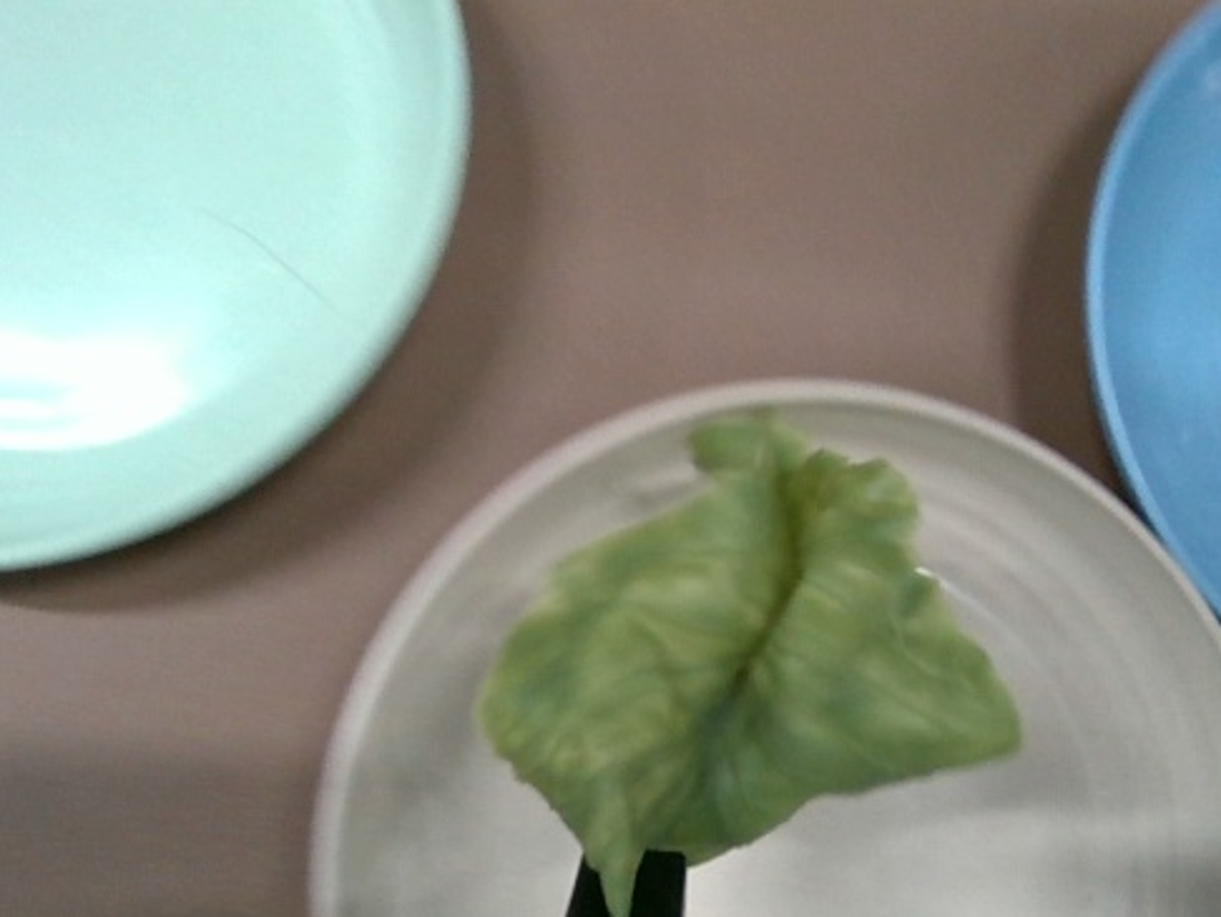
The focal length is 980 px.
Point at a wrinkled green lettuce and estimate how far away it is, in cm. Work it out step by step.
Location: (749, 654)
Opposite edges: (503, 755), (916, 558)
Size in the image = √((916 − 503)² + (755 − 558)²) = 458 px
Actual size ≈ 6.8 cm
Distance = focal length × actual size / size in the image = 980 × 6.8 / 458 = 14.6 cm
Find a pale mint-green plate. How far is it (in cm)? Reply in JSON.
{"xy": [174, 172], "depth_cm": 21.6}
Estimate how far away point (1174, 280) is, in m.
0.235
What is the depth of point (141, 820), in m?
0.207
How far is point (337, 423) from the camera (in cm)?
21.7
